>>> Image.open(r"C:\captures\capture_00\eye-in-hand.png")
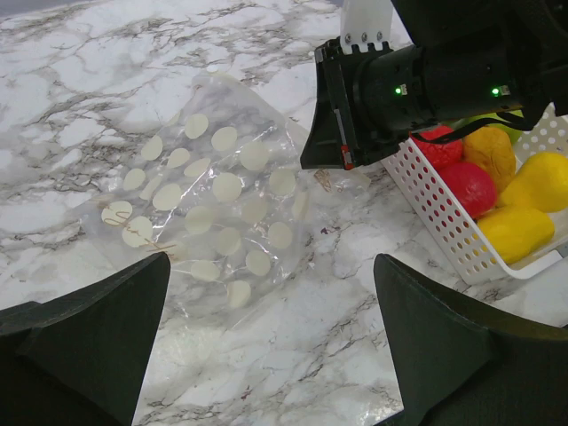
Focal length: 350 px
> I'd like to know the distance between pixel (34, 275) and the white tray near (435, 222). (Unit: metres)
0.460
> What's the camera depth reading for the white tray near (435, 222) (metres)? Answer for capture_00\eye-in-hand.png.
0.413
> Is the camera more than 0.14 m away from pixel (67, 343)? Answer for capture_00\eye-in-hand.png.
no
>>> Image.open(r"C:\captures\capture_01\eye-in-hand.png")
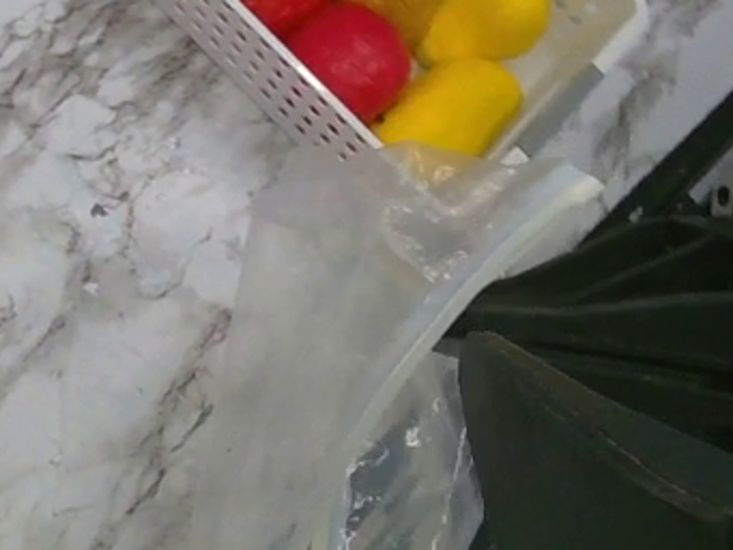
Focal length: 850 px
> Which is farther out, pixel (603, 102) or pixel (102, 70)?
pixel (603, 102)
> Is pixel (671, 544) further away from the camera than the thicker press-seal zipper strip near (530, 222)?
no
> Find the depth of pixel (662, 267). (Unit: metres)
0.239
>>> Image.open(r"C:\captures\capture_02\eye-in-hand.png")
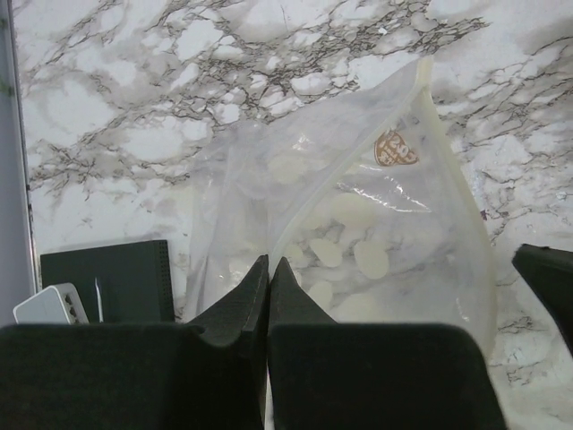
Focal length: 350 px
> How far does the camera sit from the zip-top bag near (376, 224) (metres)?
0.340
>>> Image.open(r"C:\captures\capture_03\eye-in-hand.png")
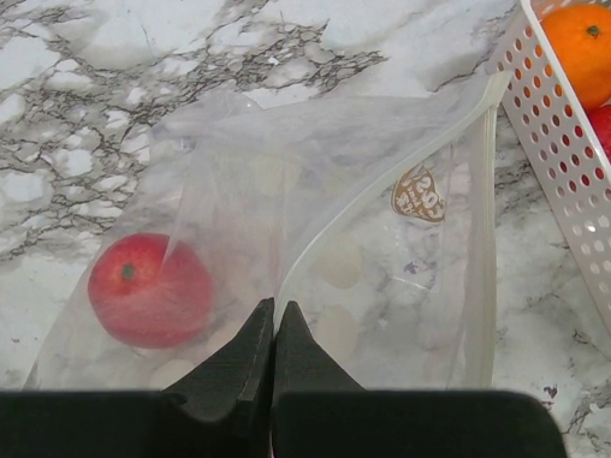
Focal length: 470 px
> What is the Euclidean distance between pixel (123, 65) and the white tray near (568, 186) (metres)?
0.347
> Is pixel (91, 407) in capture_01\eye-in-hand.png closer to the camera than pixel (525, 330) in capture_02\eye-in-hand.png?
no
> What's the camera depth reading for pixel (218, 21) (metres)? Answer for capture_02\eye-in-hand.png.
0.383
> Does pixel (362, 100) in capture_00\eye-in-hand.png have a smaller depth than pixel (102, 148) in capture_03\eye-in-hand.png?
yes
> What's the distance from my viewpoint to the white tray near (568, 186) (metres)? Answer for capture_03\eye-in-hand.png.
0.328
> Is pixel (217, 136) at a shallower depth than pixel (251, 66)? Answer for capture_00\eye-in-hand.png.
yes
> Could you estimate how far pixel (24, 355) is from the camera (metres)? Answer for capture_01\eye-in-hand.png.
0.443
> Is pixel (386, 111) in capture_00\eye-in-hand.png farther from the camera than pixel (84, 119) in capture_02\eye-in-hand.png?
no
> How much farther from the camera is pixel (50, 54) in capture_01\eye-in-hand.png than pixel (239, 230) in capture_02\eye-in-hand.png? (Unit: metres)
0.110
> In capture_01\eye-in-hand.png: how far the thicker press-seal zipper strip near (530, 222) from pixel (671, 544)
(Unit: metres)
0.161
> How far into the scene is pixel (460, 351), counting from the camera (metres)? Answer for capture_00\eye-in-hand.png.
0.077
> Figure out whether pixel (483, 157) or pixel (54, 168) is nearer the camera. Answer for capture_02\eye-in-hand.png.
pixel (483, 157)
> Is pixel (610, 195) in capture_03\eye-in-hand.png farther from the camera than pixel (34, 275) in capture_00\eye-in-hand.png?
no
